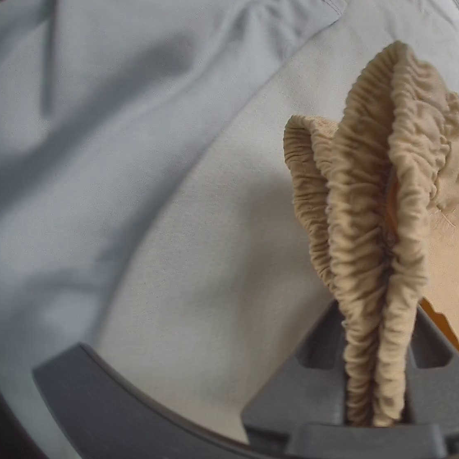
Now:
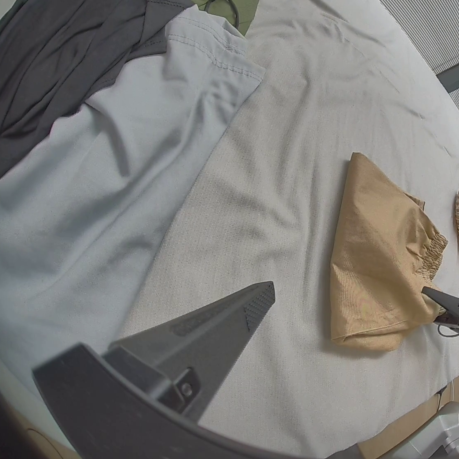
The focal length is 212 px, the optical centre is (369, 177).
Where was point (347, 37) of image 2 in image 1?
[426, 9]
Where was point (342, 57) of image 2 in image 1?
[424, 27]
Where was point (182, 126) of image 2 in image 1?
[200, 37]
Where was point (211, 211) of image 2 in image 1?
[230, 215]
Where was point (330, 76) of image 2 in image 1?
[415, 43]
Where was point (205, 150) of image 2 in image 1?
[237, 92]
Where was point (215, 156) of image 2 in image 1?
[253, 110]
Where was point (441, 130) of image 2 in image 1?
out of view
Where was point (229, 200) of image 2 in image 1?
[268, 195]
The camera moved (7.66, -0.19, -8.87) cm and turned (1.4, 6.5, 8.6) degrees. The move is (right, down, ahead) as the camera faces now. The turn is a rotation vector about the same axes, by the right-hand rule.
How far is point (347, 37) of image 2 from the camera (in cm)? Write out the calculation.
In image 1: (426, 9)
Lens distortion: too large to triangulate
Estimated depth ~ 44.9 cm
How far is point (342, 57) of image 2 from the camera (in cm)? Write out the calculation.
In image 1: (424, 27)
Lens distortion: too large to triangulate
Estimated depth ~ 41.0 cm
